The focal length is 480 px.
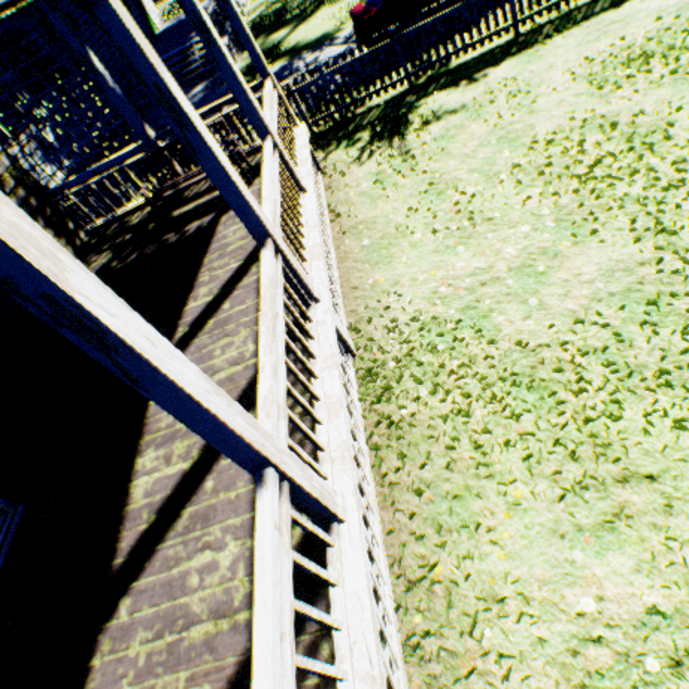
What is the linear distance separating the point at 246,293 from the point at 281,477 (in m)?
3.60

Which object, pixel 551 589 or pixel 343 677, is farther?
pixel 551 589

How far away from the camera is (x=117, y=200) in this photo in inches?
460

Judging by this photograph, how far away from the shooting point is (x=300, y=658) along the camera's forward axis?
8.79 ft

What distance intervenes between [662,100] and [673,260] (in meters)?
3.31

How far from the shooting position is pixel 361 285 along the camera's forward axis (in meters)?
6.99

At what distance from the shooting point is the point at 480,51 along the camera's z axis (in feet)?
33.0

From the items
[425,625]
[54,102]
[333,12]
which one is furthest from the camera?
[333,12]

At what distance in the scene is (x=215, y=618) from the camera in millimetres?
3844

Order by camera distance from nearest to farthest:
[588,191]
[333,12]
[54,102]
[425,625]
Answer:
[425,625] < [588,191] < [54,102] < [333,12]

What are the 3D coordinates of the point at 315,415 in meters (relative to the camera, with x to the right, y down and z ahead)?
(-0.24, 0.59, 4.20)

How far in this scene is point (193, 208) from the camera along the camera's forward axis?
8.72 m

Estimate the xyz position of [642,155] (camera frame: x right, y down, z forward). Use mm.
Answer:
(4035, -2566, 6097)

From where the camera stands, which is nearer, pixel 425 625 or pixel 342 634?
pixel 342 634

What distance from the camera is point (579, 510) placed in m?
4.07

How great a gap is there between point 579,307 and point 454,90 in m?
6.51

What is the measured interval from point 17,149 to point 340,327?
1189 cm

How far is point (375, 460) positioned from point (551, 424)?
1.81 meters

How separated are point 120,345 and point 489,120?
8161mm

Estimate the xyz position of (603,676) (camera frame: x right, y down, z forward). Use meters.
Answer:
(1.81, 2.29, 3.43)

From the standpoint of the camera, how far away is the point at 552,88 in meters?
7.91

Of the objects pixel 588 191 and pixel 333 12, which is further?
pixel 333 12

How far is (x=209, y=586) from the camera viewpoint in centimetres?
402
